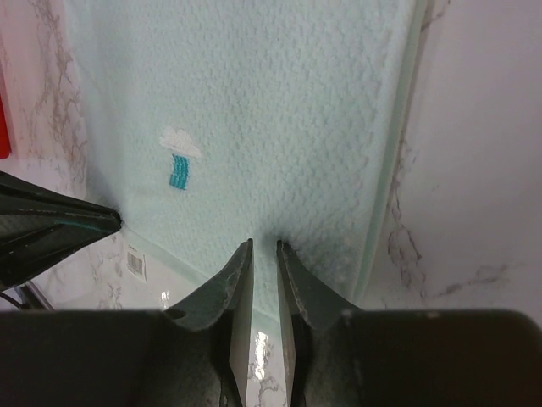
Operator: Estimate depth: the towel located at 271,111. In cm, please. Just the number.
Robot: 14
Operator: Can you estimate how far the towel located at 271,111 is from the small barcode tag located at 134,262 in cm? Just the number.
Robot: 19
Operator: Which is further off, the spot at 118,177 or the spot at 257,285?
Robot: spot at 118,177
Operator: How far does the camera sit from the spot at 104,89 in cm? Just the number.
Robot: 23
Operator: Compute the depth of the small barcode tag located at 134,262 in camera coordinates. In cm, please. Just the number.
Robot: 26
Operator: What's the z-distance of the spot at 27,64 from the camera in cm? Just the number.
Robot: 32
